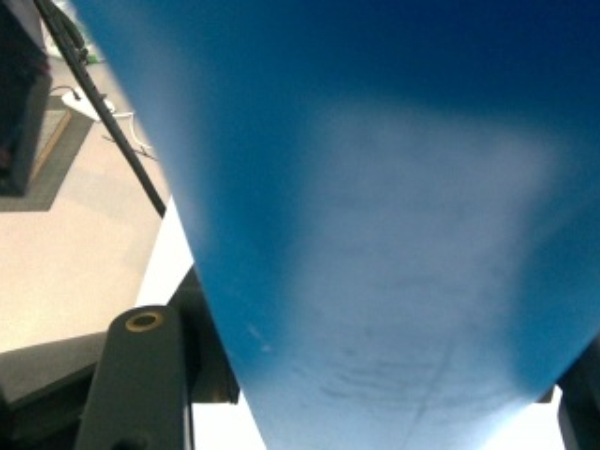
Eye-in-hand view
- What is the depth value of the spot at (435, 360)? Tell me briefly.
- 0.058 m.
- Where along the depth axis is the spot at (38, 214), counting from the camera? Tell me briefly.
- Close to 1.307 m.
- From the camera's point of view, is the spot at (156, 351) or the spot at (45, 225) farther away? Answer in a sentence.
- The spot at (45, 225) is the farther one.
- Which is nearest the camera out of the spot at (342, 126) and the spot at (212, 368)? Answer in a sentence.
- The nearer one is the spot at (342, 126).
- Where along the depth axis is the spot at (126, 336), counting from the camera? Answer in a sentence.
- The camera is 0.068 m from the spot at (126, 336).
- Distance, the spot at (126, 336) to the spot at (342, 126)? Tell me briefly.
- About 0.053 m, straight-line.
